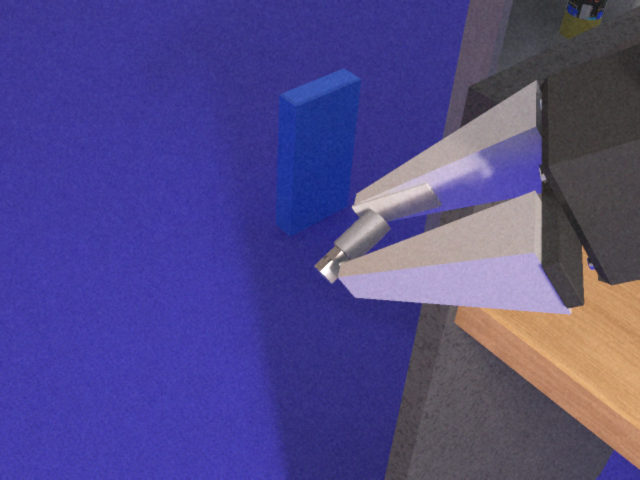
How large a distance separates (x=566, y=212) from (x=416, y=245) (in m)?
0.05

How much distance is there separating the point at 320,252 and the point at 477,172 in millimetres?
1402

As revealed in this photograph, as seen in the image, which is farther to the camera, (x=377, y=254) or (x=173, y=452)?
(x=173, y=452)

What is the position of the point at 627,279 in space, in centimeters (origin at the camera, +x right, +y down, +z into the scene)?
(10.4, 1.3, 26.3)

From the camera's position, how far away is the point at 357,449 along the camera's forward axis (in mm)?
1335

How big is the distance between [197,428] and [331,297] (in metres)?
0.40

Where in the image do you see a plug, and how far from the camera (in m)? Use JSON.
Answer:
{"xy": [353, 244], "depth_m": 0.305}

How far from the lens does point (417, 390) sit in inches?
21.36

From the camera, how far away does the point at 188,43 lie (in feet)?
7.63

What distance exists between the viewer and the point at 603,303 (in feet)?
1.56

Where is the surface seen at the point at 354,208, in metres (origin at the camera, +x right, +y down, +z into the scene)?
(0.014, -0.013, 0.317)

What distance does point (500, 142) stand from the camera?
28.0cm

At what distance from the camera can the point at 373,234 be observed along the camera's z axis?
306 mm

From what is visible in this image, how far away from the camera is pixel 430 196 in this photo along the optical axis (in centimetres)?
30.4

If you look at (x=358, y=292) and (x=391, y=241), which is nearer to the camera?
(x=358, y=292)

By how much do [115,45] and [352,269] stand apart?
2173mm

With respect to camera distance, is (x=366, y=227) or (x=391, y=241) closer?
(x=366, y=227)

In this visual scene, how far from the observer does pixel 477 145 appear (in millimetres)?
287
